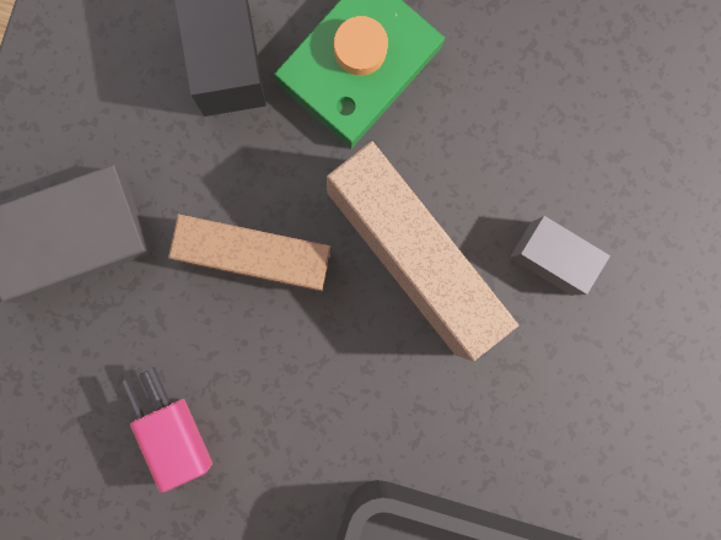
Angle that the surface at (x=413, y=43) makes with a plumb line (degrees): 90°
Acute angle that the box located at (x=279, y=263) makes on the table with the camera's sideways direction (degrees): 12°
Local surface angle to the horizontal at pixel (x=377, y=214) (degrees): 0°
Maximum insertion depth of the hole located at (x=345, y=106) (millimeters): 6 millimetres
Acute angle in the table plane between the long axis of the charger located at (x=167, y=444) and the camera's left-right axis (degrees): 66°
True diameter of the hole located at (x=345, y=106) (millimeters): 9 millimetres
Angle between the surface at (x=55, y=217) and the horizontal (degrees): 0°
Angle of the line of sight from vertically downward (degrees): 3°
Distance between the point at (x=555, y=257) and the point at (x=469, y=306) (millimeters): 55 millimetres
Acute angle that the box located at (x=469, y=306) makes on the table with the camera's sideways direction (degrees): 52°
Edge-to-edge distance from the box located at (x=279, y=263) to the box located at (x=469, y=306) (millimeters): 15 millimetres
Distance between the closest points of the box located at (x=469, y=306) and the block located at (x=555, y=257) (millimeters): 24 millimetres
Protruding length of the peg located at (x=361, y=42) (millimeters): 11 millimetres
